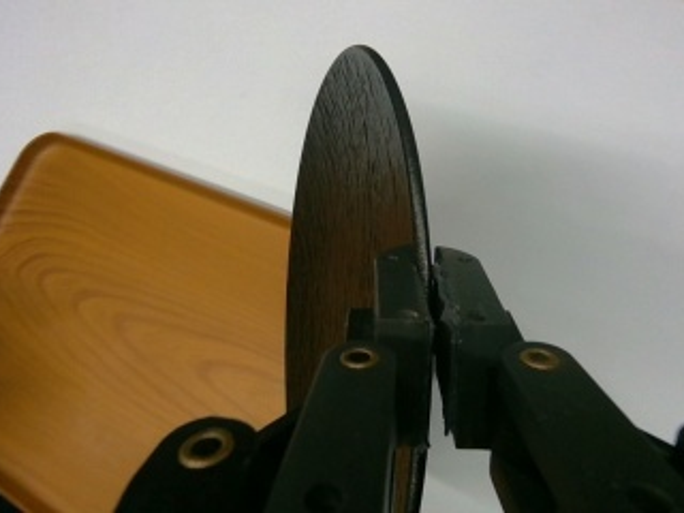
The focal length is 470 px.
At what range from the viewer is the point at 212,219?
0.37 metres

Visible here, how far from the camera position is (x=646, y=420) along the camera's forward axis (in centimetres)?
24.6

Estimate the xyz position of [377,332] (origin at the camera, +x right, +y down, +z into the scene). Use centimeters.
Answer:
(0.6, 1.3, 7.9)

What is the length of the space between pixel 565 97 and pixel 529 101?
2.4 cm

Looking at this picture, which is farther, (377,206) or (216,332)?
(216,332)

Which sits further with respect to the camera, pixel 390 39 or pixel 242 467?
pixel 390 39

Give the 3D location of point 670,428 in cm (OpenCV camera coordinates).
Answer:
(18.2, 9.6, 24.1)

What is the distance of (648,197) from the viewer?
270 mm

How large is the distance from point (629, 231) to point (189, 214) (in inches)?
12.54

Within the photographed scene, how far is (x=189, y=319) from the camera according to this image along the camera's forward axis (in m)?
0.36

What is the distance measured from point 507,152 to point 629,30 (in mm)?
117

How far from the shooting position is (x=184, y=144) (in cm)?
40.5

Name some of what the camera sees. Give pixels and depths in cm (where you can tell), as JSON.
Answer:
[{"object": "disc", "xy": [355, 214]}, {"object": "tray", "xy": [92, 321], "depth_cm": 38.8}]

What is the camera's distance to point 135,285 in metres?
0.38

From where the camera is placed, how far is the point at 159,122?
421 mm

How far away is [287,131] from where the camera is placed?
37.3cm

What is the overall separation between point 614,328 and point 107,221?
395 mm

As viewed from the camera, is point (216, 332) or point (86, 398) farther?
point (86, 398)
